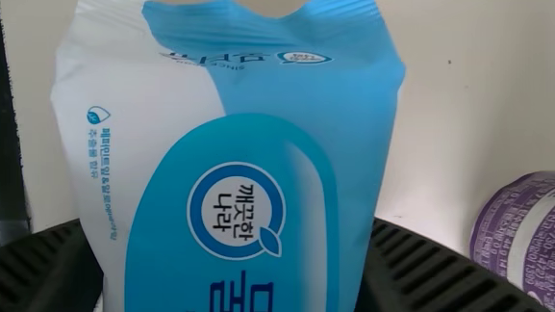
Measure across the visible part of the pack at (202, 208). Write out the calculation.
Actual size ~ 6.0 cm
Endpoints: (78, 207), (373, 211)
Size in pixels = sqrt((373 - 78)**2 + (211 - 207)**2) = 295 px
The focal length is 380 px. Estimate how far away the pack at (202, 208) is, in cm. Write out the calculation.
Depth = focal length * actual size / size in pixels = 380 * 6.0 / 295 = 7.7 cm
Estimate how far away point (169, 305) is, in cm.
7.6
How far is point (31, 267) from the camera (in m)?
0.086
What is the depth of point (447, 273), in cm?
8.2
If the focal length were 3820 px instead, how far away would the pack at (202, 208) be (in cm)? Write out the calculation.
Depth = focal length * actual size / size in pixels = 3820 * 6.0 / 295 = 77.7 cm
